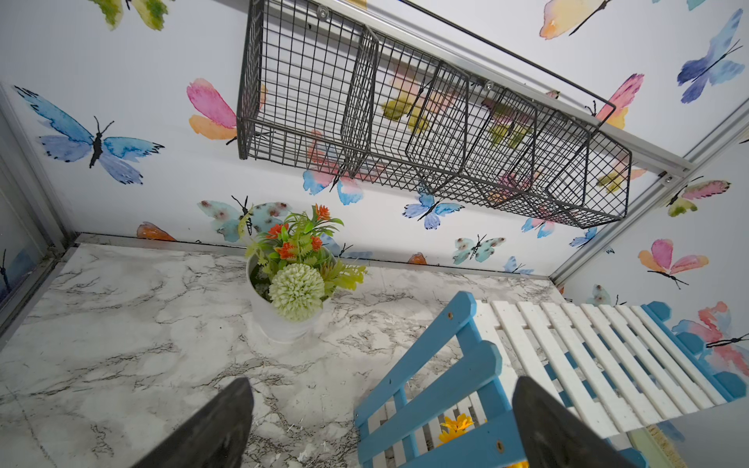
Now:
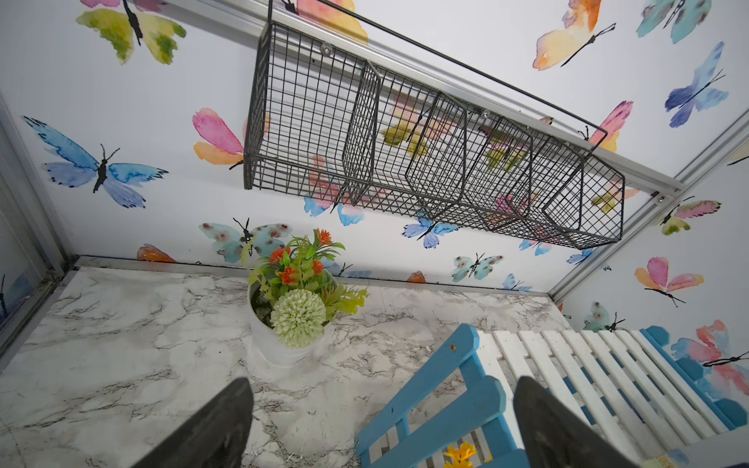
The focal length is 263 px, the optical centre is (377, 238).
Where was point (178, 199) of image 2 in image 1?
[176, 175]
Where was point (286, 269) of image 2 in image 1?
[285, 244]
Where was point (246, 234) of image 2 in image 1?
[245, 213]
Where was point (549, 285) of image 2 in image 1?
[551, 269]
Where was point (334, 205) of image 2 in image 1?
[333, 183]
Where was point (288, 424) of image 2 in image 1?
[289, 397]
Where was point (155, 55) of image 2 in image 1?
[145, 20]
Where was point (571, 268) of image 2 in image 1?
[573, 252]
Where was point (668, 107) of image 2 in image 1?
[681, 80]
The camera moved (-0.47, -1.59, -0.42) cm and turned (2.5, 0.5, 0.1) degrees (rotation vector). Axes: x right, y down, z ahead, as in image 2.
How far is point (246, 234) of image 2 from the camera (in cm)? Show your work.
Match in image 1: (245, 213)
Lens distortion: small
Without the rotation = (245, 213) rotated by (-2.5, -0.5, -0.1) degrees = (243, 225)
Disparity in y = 225 - 234 = -9 px, too small to triangulate
Depth by eye ~ 49.1 cm
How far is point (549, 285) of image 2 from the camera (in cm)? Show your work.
Match in image 1: (551, 269)
Lens distortion: small
Without the rotation = (551, 269) rotated by (-2.5, -0.5, -0.1) degrees = (549, 280)
Disparity in y = 280 - 285 = -5 px, too small to triangulate
Depth by eye ~ 85.4 cm
